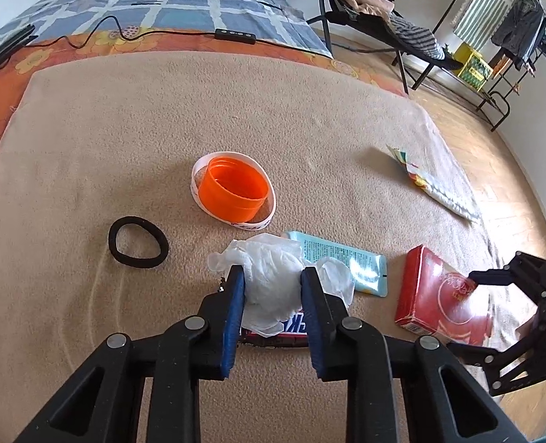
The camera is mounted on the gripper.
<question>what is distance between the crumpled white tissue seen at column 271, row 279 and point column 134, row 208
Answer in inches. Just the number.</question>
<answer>4.4</answer>
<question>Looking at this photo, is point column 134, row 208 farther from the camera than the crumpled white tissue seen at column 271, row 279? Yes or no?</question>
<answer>Yes.</answer>
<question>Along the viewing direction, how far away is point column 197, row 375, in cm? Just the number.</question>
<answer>6.3</answer>
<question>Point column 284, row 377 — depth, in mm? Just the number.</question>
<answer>144</answer>
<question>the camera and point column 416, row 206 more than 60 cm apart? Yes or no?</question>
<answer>No.</answer>
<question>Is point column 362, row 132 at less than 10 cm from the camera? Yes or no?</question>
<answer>No.</answer>
